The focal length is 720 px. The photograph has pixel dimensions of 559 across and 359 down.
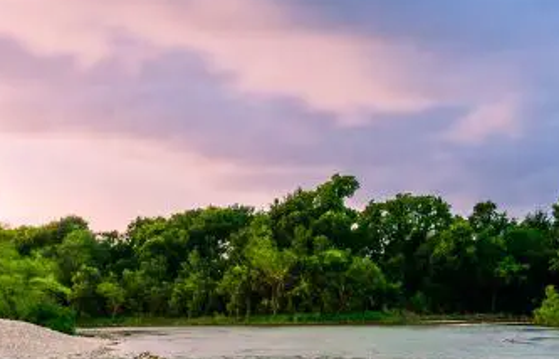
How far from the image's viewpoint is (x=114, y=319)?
3230 inches

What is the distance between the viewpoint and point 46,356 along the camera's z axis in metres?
22.0

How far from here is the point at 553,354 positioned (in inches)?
925

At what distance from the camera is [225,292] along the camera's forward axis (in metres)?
77.8

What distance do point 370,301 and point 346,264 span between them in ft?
17.8

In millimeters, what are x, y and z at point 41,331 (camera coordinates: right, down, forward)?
(-8707, 5790, 28981)

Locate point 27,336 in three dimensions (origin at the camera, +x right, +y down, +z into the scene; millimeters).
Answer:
(-8348, 5426, 26366)

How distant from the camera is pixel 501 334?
42697mm

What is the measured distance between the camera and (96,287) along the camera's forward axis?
81893 millimetres

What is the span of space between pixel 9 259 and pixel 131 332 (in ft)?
60.7

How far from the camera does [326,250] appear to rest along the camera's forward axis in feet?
251

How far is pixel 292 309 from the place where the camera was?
250 ft

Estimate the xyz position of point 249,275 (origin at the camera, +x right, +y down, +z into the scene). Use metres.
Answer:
(-2.86, 10.11, 76.28)

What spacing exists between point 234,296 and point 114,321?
44.3 feet

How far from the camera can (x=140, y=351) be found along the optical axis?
90.6 feet
